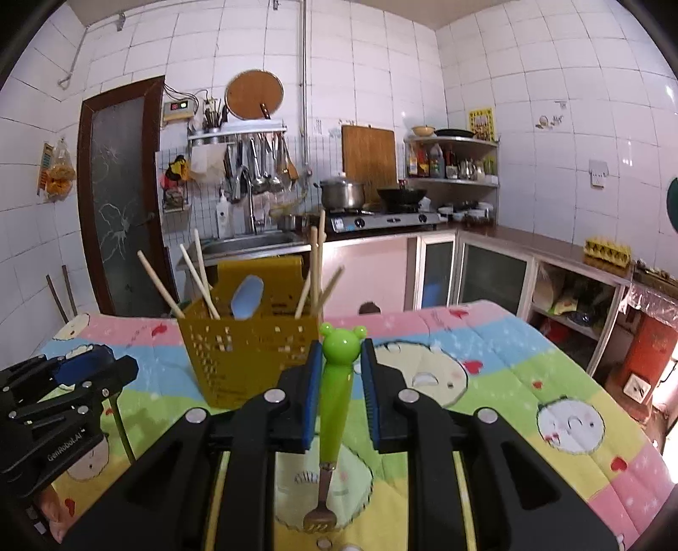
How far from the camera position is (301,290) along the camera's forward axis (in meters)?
0.300

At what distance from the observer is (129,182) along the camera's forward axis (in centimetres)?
112.4

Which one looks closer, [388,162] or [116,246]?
[116,246]

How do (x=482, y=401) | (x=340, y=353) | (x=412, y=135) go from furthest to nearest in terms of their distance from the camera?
1. (x=412, y=135)
2. (x=482, y=401)
3. (x=340, y=353)

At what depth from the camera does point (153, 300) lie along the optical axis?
1.400 m

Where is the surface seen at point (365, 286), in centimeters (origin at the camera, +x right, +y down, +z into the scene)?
(13.4, 4.5, 139.0)

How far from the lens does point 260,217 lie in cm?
149.1

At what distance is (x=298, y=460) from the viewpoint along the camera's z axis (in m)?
0.205

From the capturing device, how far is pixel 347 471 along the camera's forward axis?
194mm

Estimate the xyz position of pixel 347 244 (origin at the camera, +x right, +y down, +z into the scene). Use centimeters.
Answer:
(3.4, -15.4, 118.1)

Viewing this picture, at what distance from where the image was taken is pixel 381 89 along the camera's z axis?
1582 mm

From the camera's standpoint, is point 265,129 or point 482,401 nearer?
point 482,401

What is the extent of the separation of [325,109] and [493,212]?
4.693 ft

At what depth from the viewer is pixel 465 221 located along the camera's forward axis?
171.1 centimetres

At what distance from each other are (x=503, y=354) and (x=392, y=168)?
174.4cm

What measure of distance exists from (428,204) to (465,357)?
163.3 centimetres

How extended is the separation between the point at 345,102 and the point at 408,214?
0.938 metres
